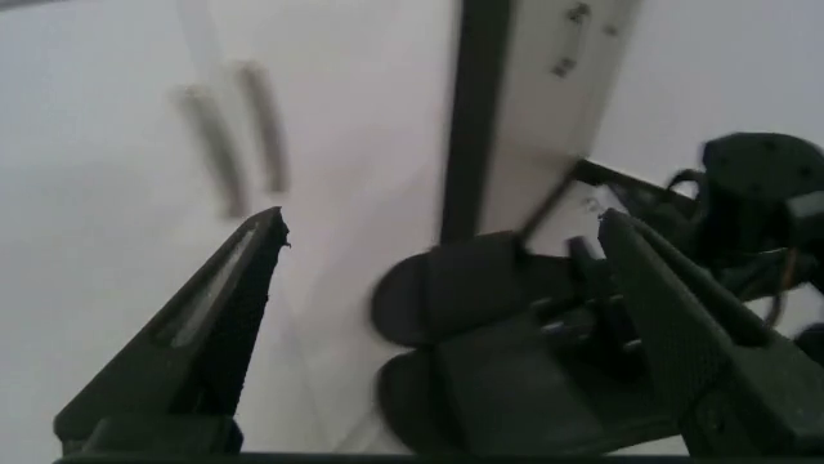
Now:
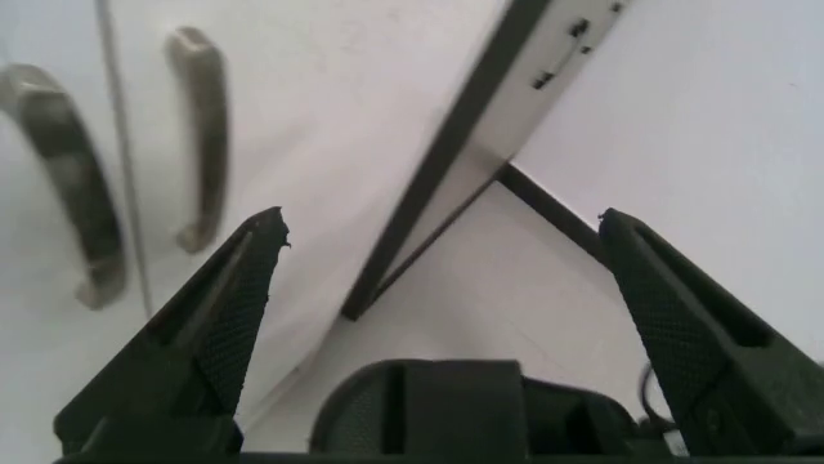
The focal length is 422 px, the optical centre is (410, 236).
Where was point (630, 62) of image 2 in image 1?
[665, 29]
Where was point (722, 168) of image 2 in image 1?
[806, 95]
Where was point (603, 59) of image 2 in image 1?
[639, 36]
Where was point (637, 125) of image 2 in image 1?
[694, 83]
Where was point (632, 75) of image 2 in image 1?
[672, 40]
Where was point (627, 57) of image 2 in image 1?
[661, 26]
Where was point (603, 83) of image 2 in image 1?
[646, 57]
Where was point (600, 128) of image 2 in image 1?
[658, 98]
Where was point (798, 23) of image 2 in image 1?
out of view
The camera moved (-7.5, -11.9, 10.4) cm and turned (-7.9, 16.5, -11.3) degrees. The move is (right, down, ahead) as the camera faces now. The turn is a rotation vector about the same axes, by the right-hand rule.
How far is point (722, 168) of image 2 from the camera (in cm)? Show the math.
Same point in image 1: (806, 95)
Lens distortion: small
Corrected for the turn = (806, 95) rotated by (7.9, -16.5, 11.3) degrees = (653, 121)
Parallax in x = 653 - 722 = -69 px
Pixels from centre = 653 - 410 = 243 px
Depth = (focal length × move right - pixels from centre × move ahead) / parallax = (422 × (-7.5) - 243 × 10.4) / (-69) = (-3165 - 2527.2) / (-69) = -5692.2 / (-69) = 82.5 cm
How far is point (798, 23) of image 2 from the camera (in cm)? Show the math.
Same point in image 1: out of view, so can't triangulate
Depth by eye ≈ 67.1 cm
